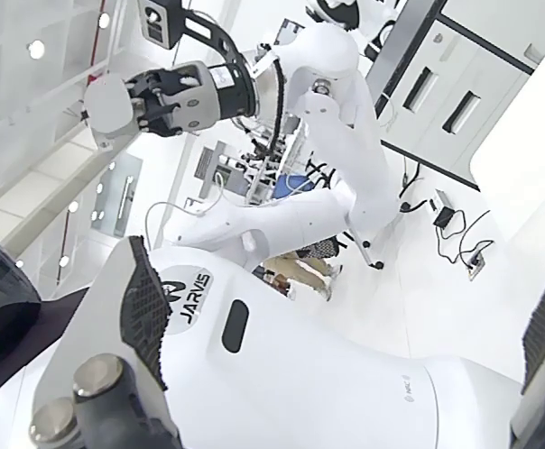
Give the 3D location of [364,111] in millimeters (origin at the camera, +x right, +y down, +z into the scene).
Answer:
(106, -139, 529)

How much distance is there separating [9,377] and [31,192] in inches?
189.02

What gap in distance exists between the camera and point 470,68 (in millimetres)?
962

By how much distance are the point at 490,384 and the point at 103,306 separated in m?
0.56

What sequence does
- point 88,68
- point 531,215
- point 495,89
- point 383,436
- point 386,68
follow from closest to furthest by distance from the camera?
point 383,436 < point 531,215 < point 495,89 < point 386,68 < point 88,68

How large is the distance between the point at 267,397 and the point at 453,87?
0.86 metres

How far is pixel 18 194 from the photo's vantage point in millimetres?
4753

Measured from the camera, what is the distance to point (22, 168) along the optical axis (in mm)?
5027

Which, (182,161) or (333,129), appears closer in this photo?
(333,129)

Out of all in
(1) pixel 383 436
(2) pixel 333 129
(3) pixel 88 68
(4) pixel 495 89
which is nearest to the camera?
(1) pixel 383 436

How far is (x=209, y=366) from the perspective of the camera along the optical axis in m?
0.43

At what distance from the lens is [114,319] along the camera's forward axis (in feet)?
0.35

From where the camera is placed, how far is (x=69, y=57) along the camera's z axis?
5.08 metres

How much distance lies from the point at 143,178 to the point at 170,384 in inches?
225.98

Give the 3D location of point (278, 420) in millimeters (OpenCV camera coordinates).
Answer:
(2, 189, 430)

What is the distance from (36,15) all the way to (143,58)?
1.38m

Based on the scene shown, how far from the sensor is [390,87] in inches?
39.63

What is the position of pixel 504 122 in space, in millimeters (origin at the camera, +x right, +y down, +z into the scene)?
(466, -213, 823)

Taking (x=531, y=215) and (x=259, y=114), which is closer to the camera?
(x=259, y=114)

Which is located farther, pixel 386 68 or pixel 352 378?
pixel 386 68

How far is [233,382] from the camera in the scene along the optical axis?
43.2cm

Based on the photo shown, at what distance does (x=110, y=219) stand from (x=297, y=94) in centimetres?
586.9

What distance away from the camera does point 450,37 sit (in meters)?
0.93
